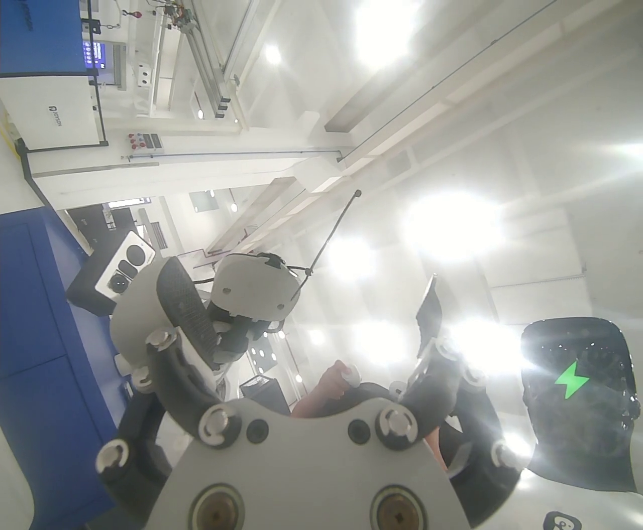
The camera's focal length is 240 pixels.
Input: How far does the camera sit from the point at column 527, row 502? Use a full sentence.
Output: The point at column 527, row 502 appears at a camera distance of 0.22 m.
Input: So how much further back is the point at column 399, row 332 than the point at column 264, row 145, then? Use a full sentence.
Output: With the point at column 264, row 145 set to zero depth, the point at column 399, row 332 sits at 1.44 m.
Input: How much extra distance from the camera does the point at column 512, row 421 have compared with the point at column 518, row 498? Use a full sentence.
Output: The range offset of the point at column 512, row 421 beyond the point at column 518, row 498 is 4.30 m.
